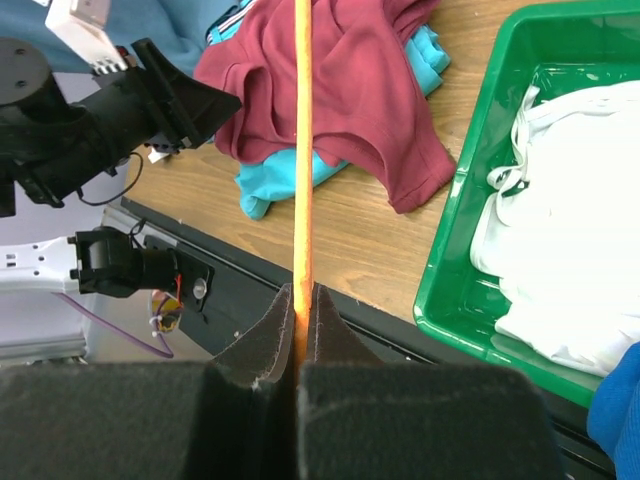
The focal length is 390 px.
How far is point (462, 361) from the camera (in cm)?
34.0
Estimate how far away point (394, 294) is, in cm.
38.6
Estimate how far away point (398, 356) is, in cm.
37.9
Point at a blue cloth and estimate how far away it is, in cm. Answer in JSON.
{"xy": [614, 414], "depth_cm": 21.0}
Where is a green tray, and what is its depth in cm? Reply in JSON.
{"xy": [561, 47], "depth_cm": 28.6}
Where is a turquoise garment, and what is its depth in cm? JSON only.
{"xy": [267, 182], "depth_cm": 45.0}
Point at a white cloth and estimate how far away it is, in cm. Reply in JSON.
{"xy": [558, 229], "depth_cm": 28.8}
